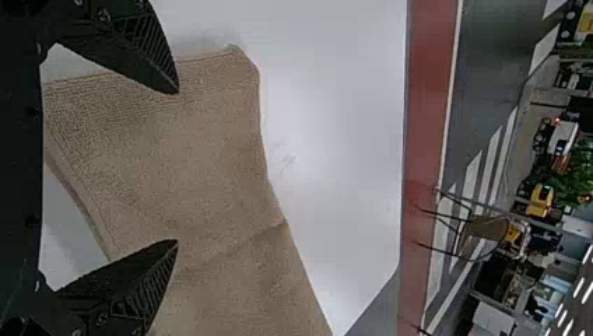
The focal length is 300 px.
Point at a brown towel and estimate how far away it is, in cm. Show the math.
Position in the image: (157, 160)
Edge pixels: (95, 235), (270, 186)
Apparent size = √((270 - 95)² + (235 - 186)²) = 182 px
True size ≈ 16.8 cm
Depth = focal length × true size / apparent size = 300 × 16.8 / 182 = 27.7 cm
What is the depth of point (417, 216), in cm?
331.9
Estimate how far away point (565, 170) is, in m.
7.985
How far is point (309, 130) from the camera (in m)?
0.400
